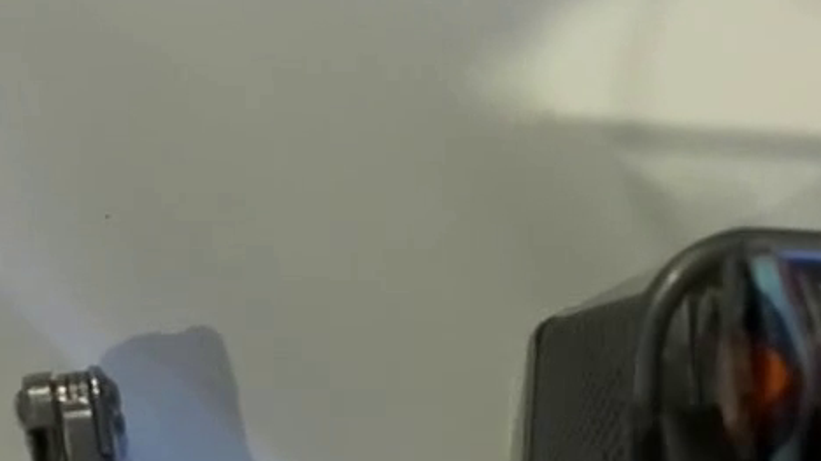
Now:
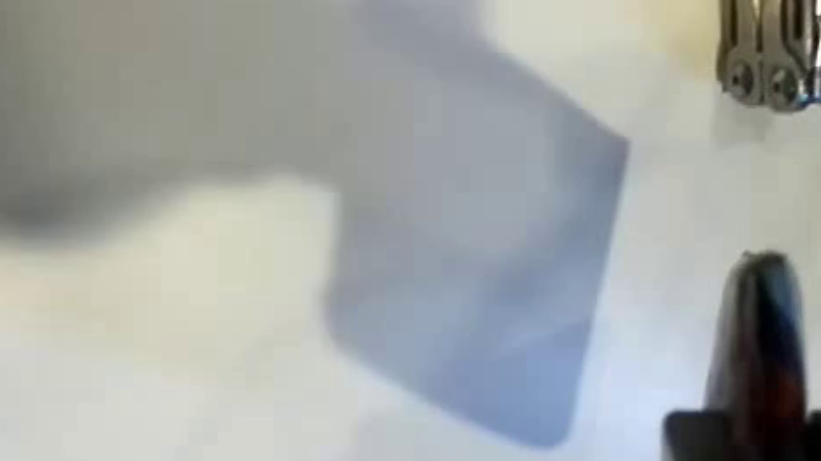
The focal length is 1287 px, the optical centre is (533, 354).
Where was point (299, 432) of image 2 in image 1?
out of view
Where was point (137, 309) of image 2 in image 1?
out of view
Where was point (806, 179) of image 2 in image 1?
out of view
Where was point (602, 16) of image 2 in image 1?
out of view
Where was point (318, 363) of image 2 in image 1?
out of view
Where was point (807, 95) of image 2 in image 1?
out of view
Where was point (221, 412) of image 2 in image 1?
out of view
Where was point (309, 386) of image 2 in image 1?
out of view
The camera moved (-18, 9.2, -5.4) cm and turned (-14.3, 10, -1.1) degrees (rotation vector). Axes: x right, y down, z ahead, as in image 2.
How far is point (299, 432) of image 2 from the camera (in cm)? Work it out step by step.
In image 1: out of view, so can't triangulate
Depth by eye: about 29.3 cm
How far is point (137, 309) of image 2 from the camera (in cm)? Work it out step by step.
In image 1: out of view, so can't triangulate
Depth by eye: about 26.7 cm
